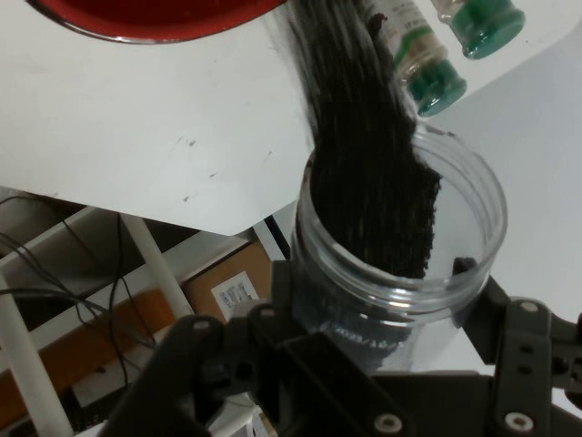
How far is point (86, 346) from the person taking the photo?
48.91 inches

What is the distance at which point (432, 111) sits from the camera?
376 mm

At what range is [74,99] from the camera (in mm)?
336

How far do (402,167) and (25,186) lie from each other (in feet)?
1.018

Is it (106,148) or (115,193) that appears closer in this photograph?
(106,148)

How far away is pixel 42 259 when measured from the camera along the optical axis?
1341 millimetres

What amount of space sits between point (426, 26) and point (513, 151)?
1.878 feet

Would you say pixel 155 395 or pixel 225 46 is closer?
pixel 155 395

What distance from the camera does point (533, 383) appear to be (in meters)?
0.106

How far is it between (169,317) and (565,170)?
0.848m

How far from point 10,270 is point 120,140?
101.8 cm

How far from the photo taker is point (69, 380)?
4.069 ft

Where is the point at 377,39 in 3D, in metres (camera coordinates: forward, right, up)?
(0.377, 0.059, 0.122)

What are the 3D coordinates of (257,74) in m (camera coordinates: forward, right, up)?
(0.424, -0.026, 0.111)

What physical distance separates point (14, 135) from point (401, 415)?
0.319 m

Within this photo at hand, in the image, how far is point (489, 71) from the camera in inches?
30.55

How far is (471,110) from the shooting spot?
2.941 ft

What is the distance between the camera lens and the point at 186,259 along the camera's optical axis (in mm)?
1269

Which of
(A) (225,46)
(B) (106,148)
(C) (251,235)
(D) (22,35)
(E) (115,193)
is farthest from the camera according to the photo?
(C) (251,235)

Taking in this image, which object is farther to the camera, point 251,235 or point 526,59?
point 251,235

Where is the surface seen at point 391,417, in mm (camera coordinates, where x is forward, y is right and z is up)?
(92, 17, -33)

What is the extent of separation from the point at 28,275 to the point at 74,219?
16.3 cm

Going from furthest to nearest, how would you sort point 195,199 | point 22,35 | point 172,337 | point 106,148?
point 195,199, point 106,148, point 22,35, point 172,337
